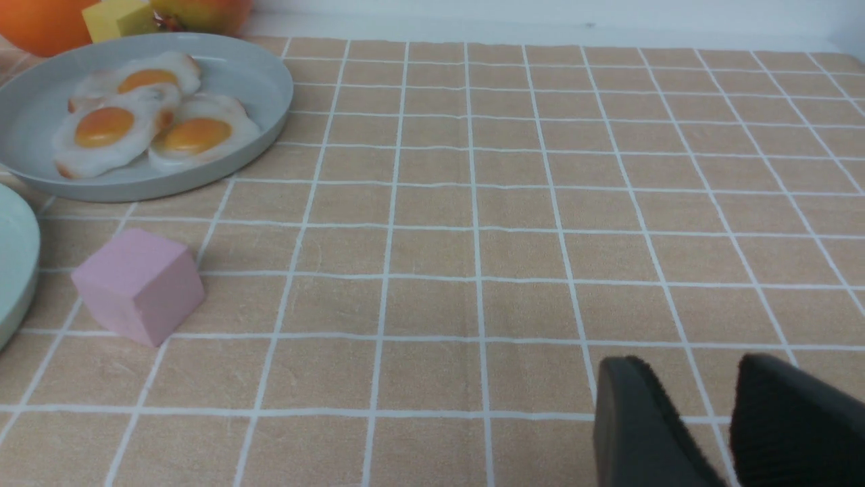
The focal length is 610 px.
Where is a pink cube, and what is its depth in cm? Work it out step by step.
Position in the image: (136, 279)
Endpoints: (99, 323), (186, 246)
Apparent size = √((186 - 99)² + (323 - 246)²) = 116 px
Real size ≈ 5.3 cm
Depth = focal length · real size / apparent size = 610 · 5.3 / 116 = 27.9 cm
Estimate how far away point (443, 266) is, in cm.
31.9
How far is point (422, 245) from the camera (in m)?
0.33
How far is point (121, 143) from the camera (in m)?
0.37
